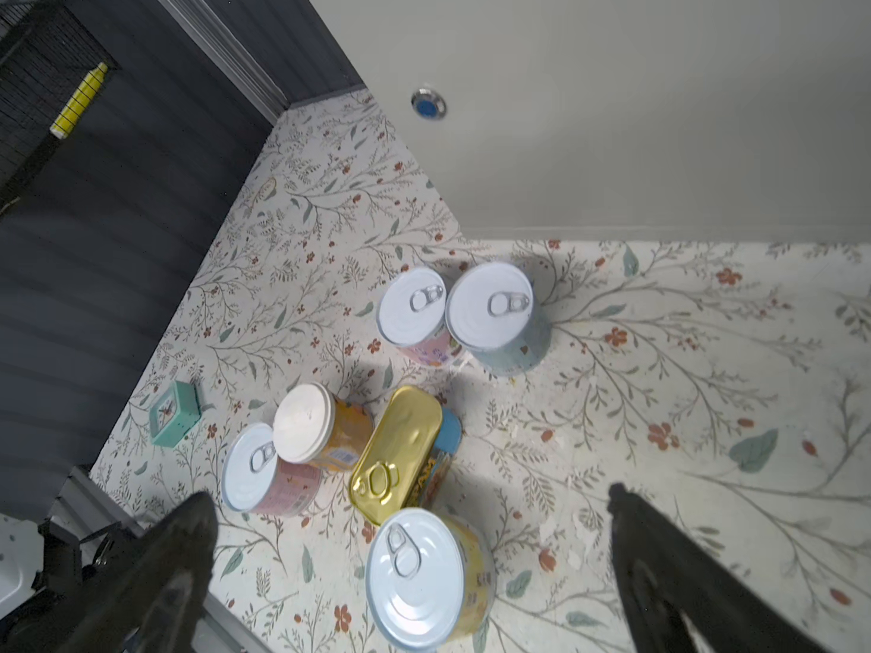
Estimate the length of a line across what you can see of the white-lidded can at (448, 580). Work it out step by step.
Physical size ≈ 8.9 cm
Edges: (365, 580), (494, 580)
Size in the image = 494 - 365 = 129 px
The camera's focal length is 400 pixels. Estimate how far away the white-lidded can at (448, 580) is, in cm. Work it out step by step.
Depth = focal length × physical size / size in the image = 400 × 8.9 / 129 = 27.6 cm
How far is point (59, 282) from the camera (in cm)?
61.7
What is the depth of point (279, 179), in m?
0.726
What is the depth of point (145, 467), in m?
0.550
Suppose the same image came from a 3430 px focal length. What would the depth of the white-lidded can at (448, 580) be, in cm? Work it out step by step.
Depth = focal length × physical size / size in the image = 3430 × 8.9 / 129 = 236.6 cm
